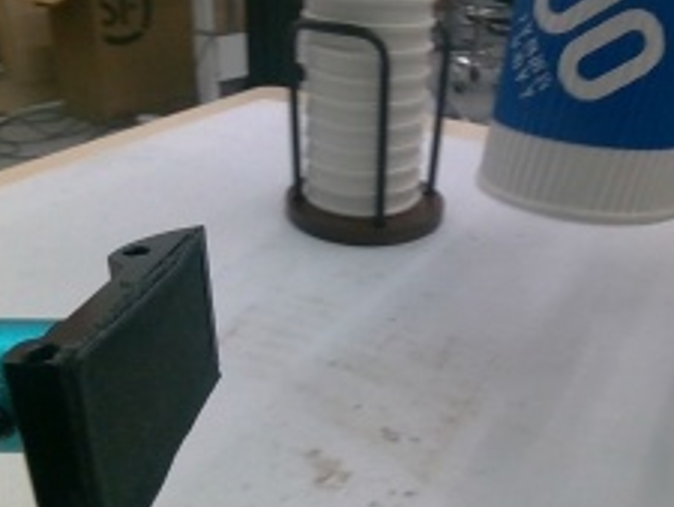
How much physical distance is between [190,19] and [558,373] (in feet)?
8.74

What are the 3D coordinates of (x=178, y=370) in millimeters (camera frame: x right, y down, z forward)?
(-21, 16, 89)

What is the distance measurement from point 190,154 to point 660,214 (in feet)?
1.37

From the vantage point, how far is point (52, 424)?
0.07 meters

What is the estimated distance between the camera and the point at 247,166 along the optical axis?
0.52 m

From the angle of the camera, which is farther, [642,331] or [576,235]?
[576,235]

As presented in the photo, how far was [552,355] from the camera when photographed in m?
0.31

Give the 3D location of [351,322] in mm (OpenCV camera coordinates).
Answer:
(8, 35, 332)

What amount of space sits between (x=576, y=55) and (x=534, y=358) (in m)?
0.16

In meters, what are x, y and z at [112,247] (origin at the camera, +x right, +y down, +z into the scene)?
(-0.131, -0.003, 0.401)

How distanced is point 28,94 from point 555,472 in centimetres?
293.1

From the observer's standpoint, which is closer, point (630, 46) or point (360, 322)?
point (630, 46)

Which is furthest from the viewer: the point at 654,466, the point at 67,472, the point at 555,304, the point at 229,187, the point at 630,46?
the point at 229,187

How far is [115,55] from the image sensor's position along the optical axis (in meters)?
2.52

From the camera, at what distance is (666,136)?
19.1cm

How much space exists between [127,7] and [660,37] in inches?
102.05

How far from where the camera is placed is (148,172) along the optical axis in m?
0.51

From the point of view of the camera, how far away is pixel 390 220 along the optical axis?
1.346ft

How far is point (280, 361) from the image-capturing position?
304mm

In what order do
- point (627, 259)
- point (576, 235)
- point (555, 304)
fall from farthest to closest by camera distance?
point (576, 235) → point (627, 259) → point (555, 304)

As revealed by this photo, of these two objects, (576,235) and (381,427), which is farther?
(576,235)

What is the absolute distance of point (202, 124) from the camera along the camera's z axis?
61.7 centimetres

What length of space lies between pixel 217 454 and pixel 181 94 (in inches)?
105.69
